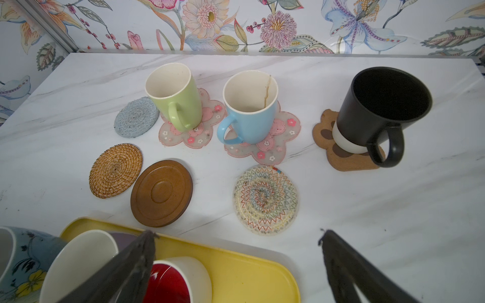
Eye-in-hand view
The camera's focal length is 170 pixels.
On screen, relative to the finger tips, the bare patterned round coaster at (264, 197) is higher.
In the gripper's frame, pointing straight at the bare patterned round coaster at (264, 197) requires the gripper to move down.
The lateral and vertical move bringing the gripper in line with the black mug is 9 inches right and 1 inch up.
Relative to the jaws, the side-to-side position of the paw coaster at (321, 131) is 6 inches right.
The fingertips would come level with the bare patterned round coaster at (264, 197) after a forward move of 6 inches.
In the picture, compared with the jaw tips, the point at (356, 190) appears higher.
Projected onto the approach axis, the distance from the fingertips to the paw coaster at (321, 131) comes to 9 inches.
